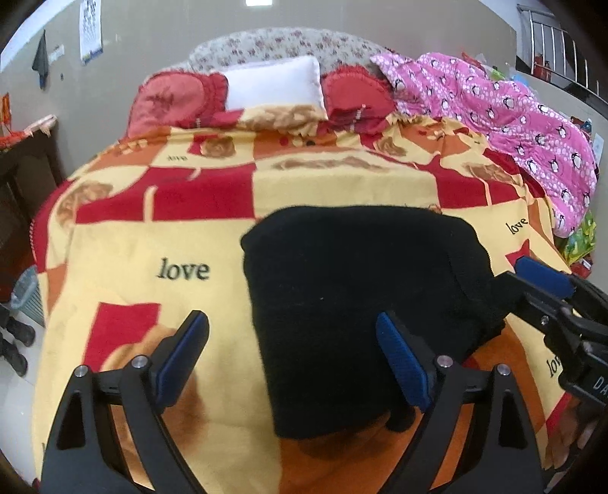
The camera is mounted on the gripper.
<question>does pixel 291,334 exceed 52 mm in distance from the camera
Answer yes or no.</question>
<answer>yes</answer>
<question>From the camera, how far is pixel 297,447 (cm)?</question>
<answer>10.7 cm, roughly.</answer>
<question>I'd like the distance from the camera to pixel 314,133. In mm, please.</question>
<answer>Somewhere near 658 mm.</answer>
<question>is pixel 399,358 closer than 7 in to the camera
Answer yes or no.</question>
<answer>yes</answer>
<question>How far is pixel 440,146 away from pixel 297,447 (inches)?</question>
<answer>Around 30.3 in.</answer>
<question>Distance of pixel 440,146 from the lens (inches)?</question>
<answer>Pixel 440,146 sits about 21.9 in away.</answer>
